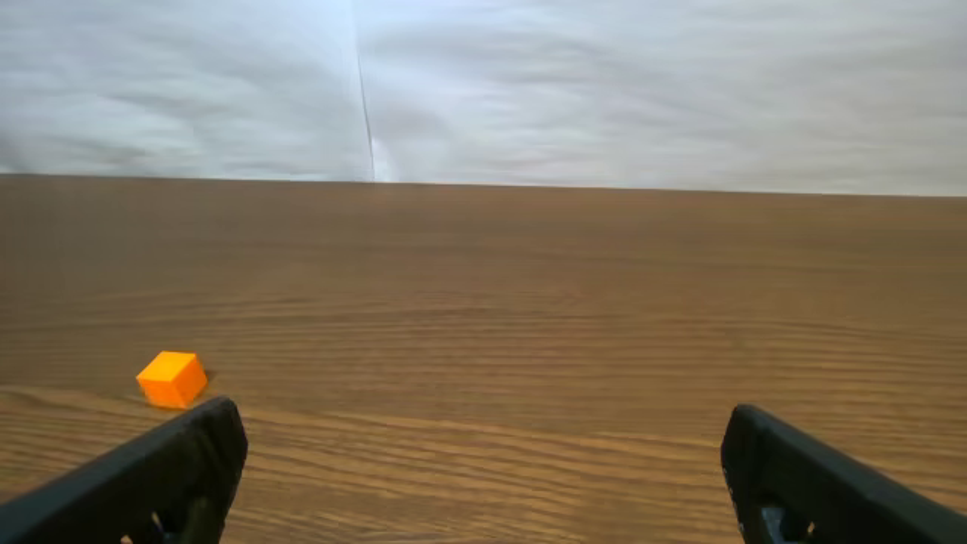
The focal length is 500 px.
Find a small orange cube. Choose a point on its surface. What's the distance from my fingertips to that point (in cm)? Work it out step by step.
Where the fingertips would meet: at (482, 429), depth ≈ 9.9 cm
Small orange cube: at (173, 378), depth ≈ 32.1 cm
Ahead = object depth − fingertip depth = 32.1 − 9.9 = 22.2 cm
Right of the fingertips ≈ -20.1 cm
Down from the fingertips ≈ 3.6 cm
Total distance = √(ahead² + right² + down²) = √(22.2² + (-20.1)² + 3.6²) = 30.2 cm
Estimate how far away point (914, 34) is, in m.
0.496
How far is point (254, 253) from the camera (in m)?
0.509
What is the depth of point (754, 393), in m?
0.329
